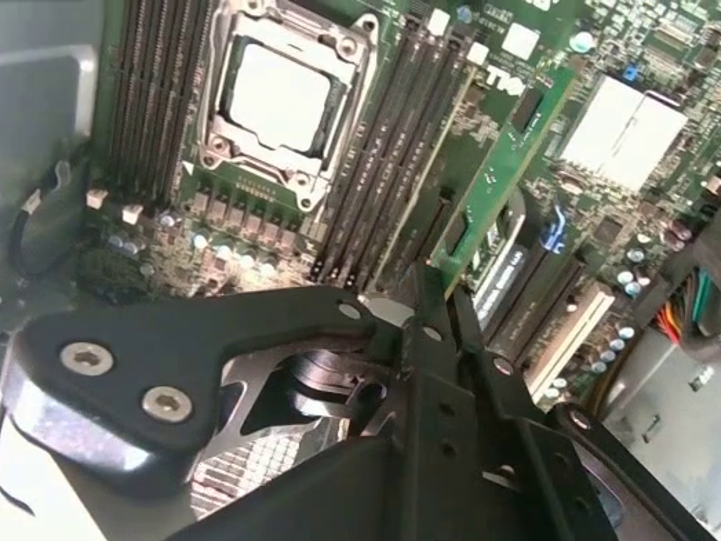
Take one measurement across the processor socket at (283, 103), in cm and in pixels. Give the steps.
Actual size ≈ 7.6 cm
Opposite edges: (206, 91), (358, 115)
Size in the image = sqrt((358 - 206)^2 + (115 - 91)^2) = 154 px
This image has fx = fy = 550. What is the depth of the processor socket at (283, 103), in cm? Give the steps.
Depth = focal length * actual size / size in the image = 550 * 7.6 / 154 = 27.1 cm
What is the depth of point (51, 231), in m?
0.296
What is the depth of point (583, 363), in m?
0.334
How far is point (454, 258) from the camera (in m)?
0.167
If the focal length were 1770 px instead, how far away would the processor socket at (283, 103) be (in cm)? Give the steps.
Depth = focal length * actual size / size in the image = 1770 * 7.6 / 154 = 87.4 cm
